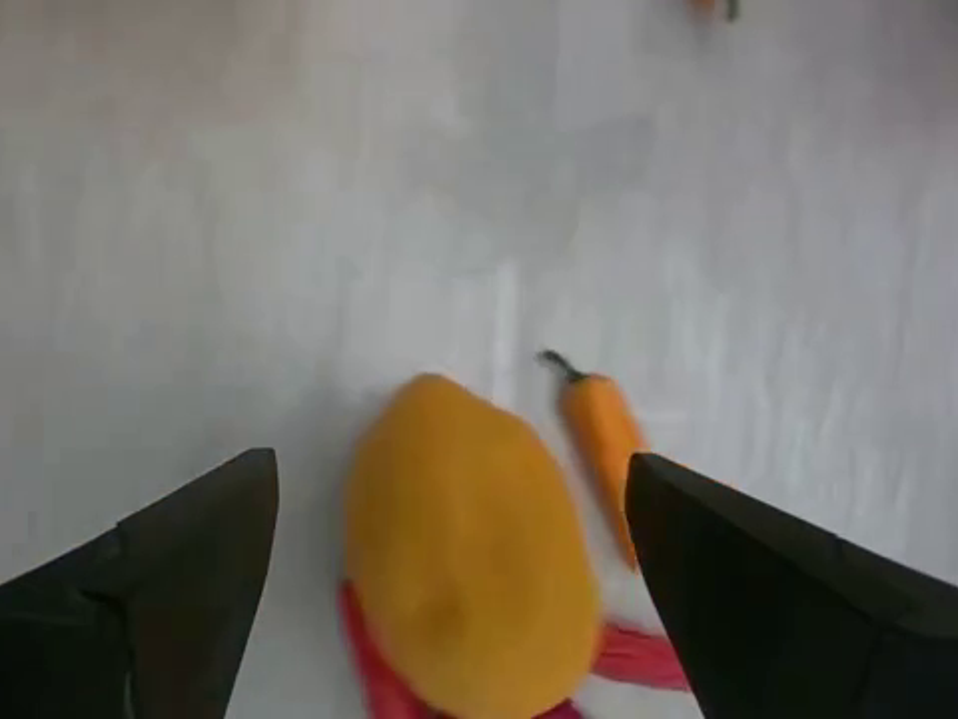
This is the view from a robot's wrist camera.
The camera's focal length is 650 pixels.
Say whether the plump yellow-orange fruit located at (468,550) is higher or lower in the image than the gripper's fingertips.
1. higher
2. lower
2
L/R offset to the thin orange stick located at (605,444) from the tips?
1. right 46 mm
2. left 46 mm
1
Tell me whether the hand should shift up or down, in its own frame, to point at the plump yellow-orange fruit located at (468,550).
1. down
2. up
1
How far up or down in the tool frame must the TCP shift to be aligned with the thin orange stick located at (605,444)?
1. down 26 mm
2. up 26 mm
1
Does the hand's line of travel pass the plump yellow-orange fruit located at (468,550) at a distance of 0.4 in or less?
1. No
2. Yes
1
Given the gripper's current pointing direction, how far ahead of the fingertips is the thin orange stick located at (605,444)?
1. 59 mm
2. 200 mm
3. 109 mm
1
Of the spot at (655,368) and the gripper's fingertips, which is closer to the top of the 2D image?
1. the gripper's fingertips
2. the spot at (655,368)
2
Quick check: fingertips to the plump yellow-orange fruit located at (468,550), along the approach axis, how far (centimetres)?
0.9 cm
